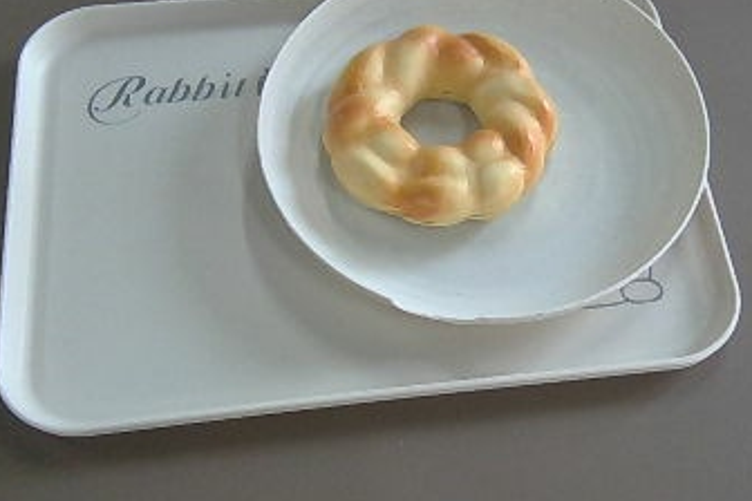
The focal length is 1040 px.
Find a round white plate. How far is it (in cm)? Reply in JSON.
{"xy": [616, 197], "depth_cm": 47.3}
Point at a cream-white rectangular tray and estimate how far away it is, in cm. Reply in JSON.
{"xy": [164, 300], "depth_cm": 44.5}
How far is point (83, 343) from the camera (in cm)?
43.4
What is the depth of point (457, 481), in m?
0.413
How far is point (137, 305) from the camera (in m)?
0.443
